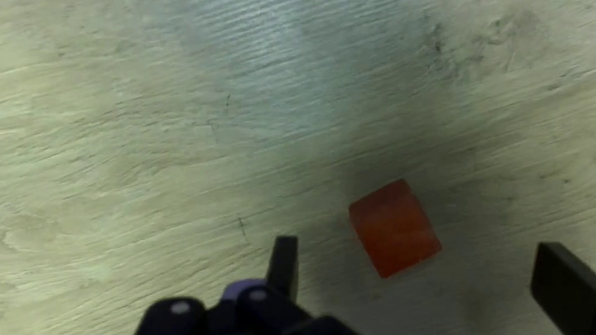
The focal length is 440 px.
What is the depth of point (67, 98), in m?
0.268
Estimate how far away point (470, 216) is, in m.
0.284
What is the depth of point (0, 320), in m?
0.306
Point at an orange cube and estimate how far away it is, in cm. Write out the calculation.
Position in the image: (389, 220)
Edge pixels: (363, 244), (423, 212)
Span in pixels = √((423 - 363)² + (244 - 212)²) = 68 px
Physical span ≈ 3.7 cm
Depth = focal length · physical span / span in pixels = 440 · 3.7 / 68 = 23.9 cm
